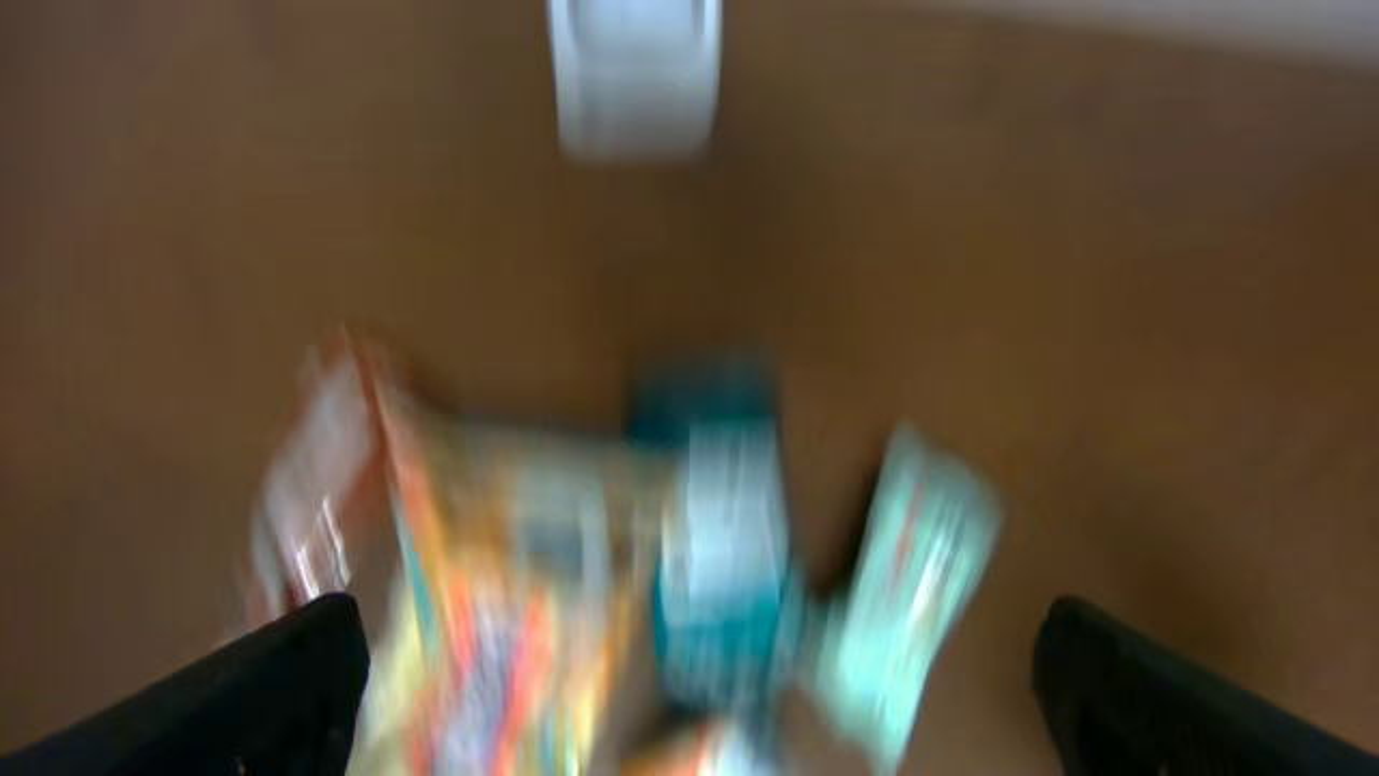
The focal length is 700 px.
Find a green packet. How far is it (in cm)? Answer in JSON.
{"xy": [878, 632], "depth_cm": 34.7}
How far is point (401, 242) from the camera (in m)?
0.400
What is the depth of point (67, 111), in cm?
38.5
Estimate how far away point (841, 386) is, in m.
0.428
